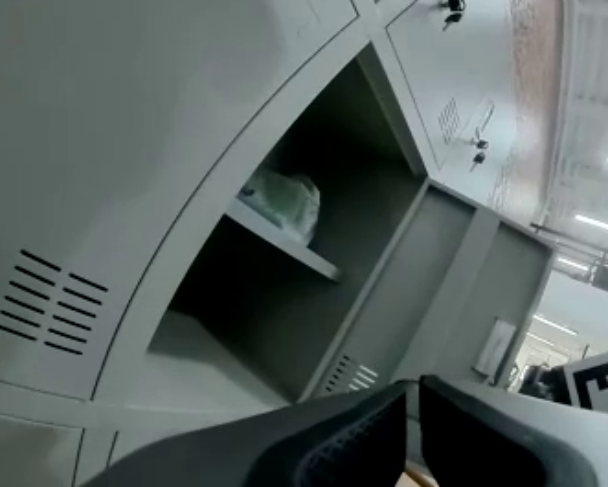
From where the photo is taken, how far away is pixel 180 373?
0.342m

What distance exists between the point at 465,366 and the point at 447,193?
285 mm

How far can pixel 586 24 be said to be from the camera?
71.28 inches

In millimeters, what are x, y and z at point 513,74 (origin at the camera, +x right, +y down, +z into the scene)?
(512, -472, 525)

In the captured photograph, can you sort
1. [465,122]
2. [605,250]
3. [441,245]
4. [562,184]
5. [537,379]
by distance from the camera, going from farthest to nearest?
1. [562,184]
2. [605,250]
3. [465,122]
4. [441,245]
5. [537,379]

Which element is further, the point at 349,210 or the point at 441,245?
the point at 349,210

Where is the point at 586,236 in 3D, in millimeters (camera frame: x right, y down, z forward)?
(5434, -195, 3552)

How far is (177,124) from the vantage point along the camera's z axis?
19.8 cm

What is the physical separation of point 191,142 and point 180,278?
107mm

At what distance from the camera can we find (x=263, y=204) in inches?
16.98

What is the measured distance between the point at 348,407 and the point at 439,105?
0.449m

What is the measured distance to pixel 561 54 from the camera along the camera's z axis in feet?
7.518

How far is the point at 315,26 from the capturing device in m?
0.223

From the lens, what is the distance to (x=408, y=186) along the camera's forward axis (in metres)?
0.444

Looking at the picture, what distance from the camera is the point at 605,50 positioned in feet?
6.035

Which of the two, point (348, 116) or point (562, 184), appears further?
point (562, 184)

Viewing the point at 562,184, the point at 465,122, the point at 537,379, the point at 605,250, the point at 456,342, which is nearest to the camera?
the point at 537,379

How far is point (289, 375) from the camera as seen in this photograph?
433 mm

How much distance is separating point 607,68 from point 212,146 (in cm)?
518.0

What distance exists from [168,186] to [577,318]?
5465 mm

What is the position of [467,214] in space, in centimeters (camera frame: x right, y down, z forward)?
(26.1, -5.1, 39.5)

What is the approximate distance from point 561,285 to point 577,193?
6.888 ft

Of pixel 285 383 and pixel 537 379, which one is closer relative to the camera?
pixel 537 379
